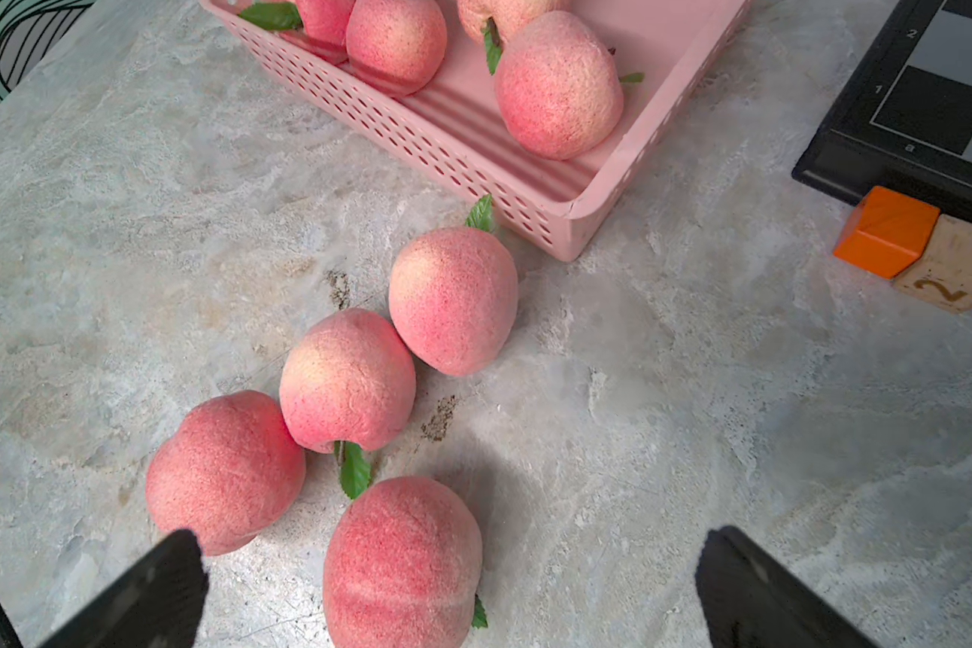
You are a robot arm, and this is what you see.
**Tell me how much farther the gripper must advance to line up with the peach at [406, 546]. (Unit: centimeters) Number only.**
8.4

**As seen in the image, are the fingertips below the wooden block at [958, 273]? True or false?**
True

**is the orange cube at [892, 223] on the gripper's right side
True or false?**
True

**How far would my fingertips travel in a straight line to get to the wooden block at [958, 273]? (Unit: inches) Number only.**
11.3

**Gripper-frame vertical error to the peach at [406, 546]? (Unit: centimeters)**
down by 11.2

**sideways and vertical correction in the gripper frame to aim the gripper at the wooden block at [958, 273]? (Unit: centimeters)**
right by 24.3 and down by 2.1

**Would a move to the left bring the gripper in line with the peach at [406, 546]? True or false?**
True

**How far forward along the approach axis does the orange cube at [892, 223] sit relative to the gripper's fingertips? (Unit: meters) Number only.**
0.176

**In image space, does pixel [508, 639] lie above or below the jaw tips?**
Below

